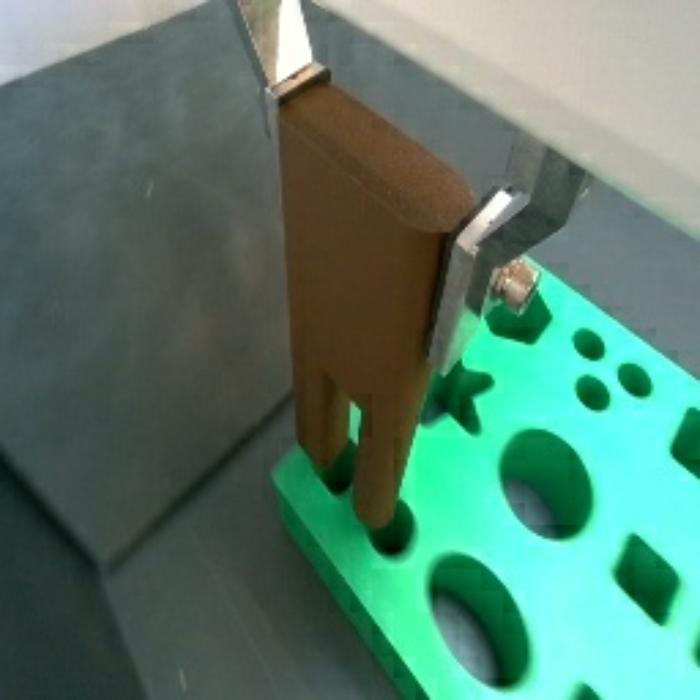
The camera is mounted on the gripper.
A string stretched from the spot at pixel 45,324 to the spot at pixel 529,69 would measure 10.6 inches.
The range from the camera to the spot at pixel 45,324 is 9.6 inches.
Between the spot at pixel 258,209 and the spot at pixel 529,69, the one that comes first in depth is the spot at pixel 529,69.
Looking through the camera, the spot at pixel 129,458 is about 10.5 inches away.
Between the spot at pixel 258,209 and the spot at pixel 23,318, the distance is 6.0 inches.
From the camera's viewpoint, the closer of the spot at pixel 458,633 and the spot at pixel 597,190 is the spot at pixel 458,633.
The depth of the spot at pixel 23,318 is 9.4 inches.
